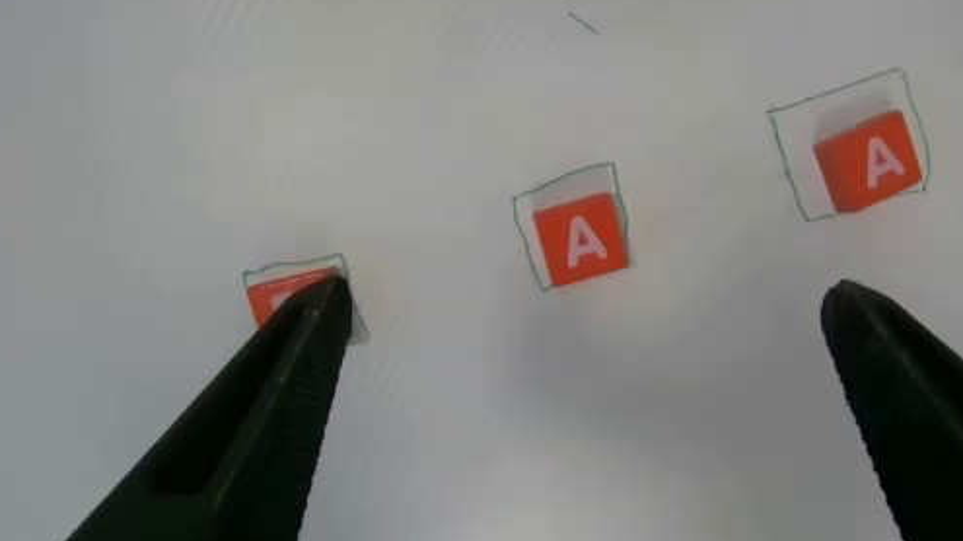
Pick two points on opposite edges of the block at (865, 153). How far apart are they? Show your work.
Physical span: about 2.9 cm
Edges: (855, 128), (884, 198)
Span in the image = sqrt((884 - 855)^2 + (198 - 128)^2) = 76 px
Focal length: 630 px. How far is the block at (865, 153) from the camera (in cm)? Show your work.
Distance from the camera = focal length * physical span / span in the image = 630 * 2.9 / 76 = 24.0 cm
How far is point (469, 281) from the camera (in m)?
0.249
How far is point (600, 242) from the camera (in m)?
0.235
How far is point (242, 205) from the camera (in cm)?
23.8
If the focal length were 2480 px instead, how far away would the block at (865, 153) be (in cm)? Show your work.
Distance from the camera = focal length * physical span / span in the image = 2480 * 2.9 / 76 = 94.6 cm
